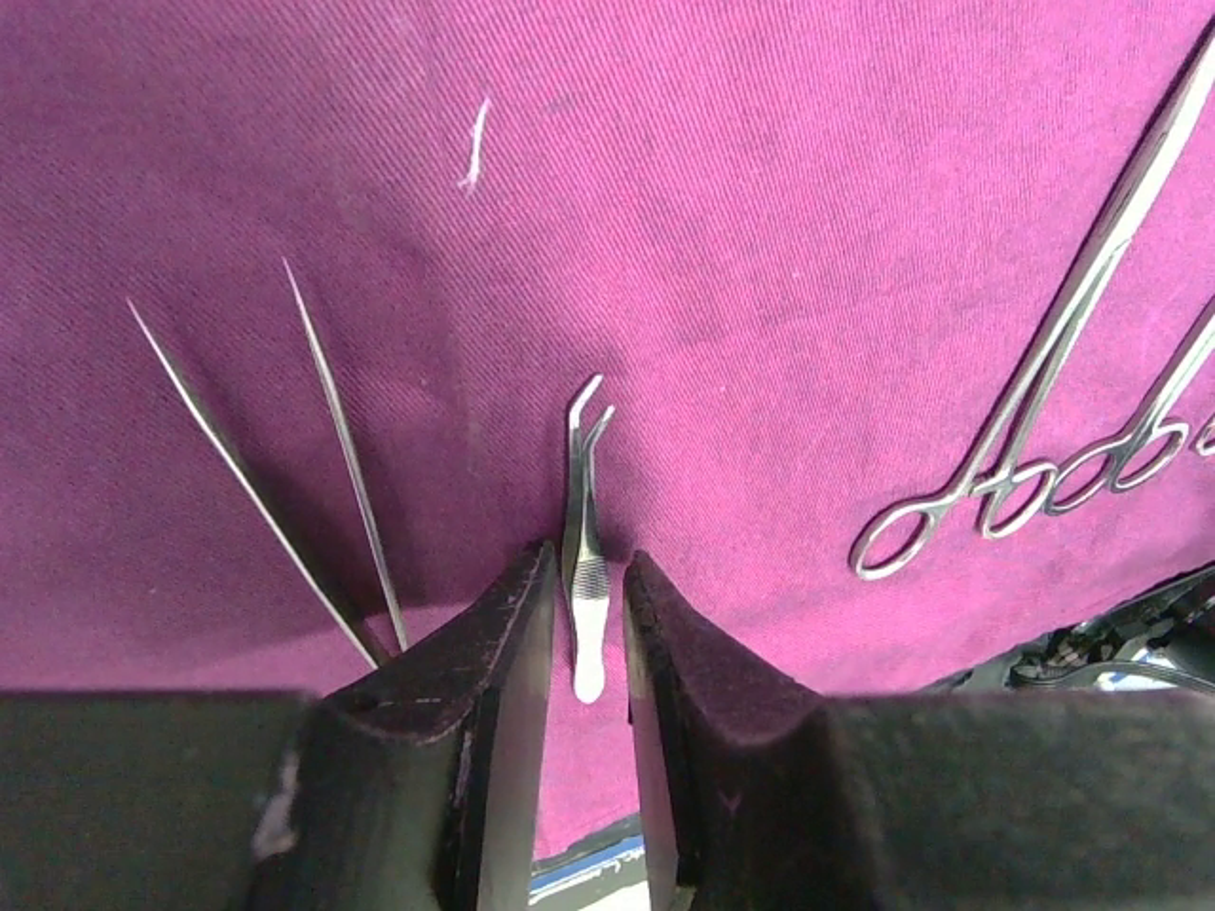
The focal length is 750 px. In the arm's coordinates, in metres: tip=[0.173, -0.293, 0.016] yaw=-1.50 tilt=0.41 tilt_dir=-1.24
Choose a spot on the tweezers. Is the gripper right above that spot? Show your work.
Tweezers: pixel (361, 636)
Where the gripper would land: (583, 554)
Error right in the image ≈ -0.045 m
Error up in the image ≈ -0.001 m
Image right, in the arm's axes = (cos(yaw), sin(yaw)) = (cos(-1.50), sin(-1.50)) = (0.071, -0.997)
Image up, in the arm's axes = (-sin(yaw), cos(yaw)) = (0.997, 0.071)
Move = error right × image right + error up × image up = -0.045 × (0.071, -0.997) + (-0.001) × (0.997, 0.071) = (-0.004, 0.045) m
Goal = tip + move = (0.173, -0.293) + (-0.004, 0.045) = (0.169, -0.248) m
Distance to move = √((-0.004)² + 0.045²) = 0.045 m
Lined up (within 0.02 m)? 0.045 ≥ 0.02, so no
